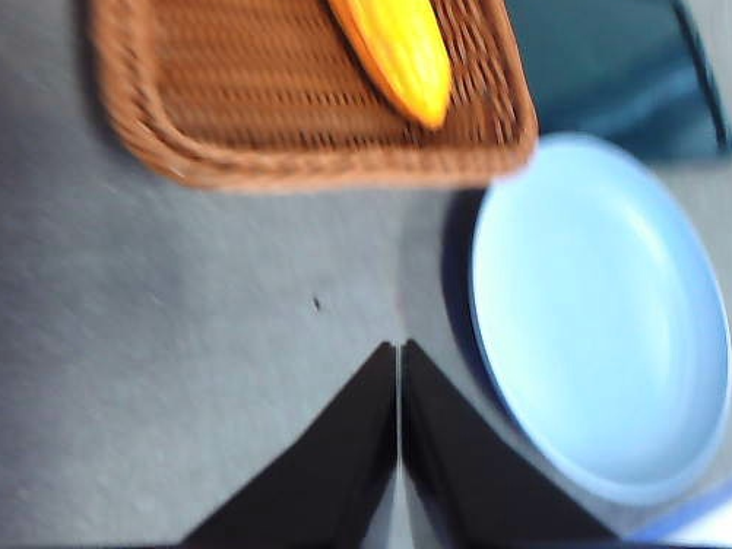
Q1. From the gripper, is the brown wicker basket seen at (215, 127) toward the left or right edge of the image?
A. right
B. left
A1. B

Q2. right or left: where does the plate seen at (601, 316) have to go to get to the brown wicker basket seen at (215, 127)?
A. left
B. right
A2. A

Q3. If the plate seen at (601, 316) is your reference, is the brown wicker basket seen at (215, 127) up or down in this image?
A. down
B. up
A3. B

Q4. Assess: does a 20 centimeters forward motion of the gripper leave the fingertips short of the plate seen at (601, 316)?
A. No
B. Yes
A4. B

